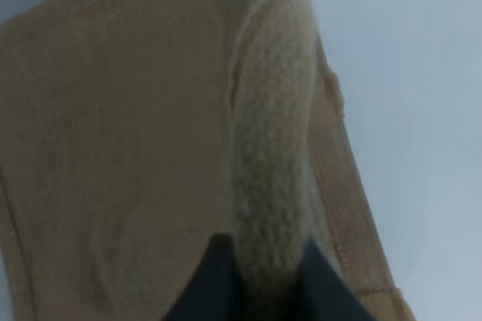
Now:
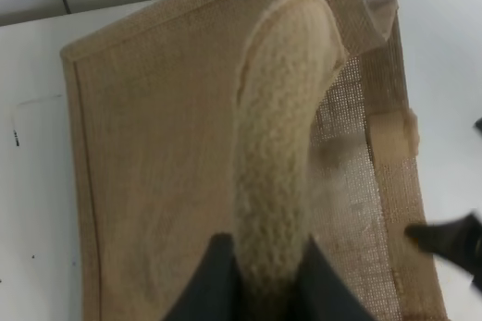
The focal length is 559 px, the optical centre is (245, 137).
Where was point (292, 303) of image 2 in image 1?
on the gripper
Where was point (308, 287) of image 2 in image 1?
on the gripper
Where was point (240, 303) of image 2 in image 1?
on the gripper
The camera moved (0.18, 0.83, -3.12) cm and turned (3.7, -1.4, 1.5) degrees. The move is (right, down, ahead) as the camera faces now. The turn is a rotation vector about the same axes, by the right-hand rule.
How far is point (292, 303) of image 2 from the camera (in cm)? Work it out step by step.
In image 1: it moves with the camera, so can't triangulate
Depth by eye ~ 9.8 cm
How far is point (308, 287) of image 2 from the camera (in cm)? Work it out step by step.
In image 1: it moves with the camera, so can't triangulate
Depth by eye ~ 9.6 cm
